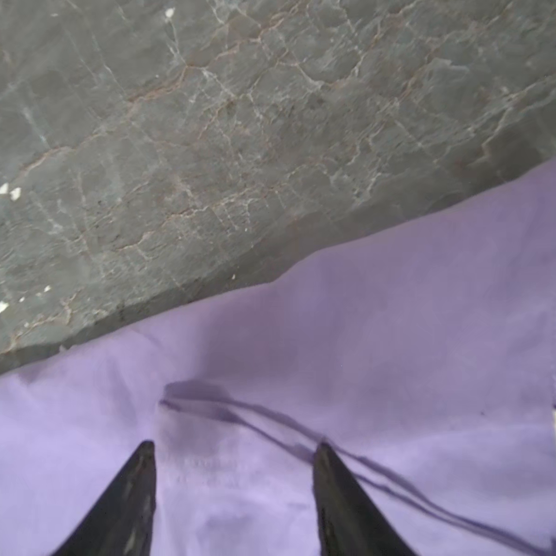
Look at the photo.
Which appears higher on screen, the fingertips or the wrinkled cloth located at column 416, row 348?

In the picture, the wrinkled cloth located at column 416, row 348 appears higher than the fingertips.

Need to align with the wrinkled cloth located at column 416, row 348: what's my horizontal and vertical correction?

7.2 centimeters right and 1.0 centimeters up should do it.

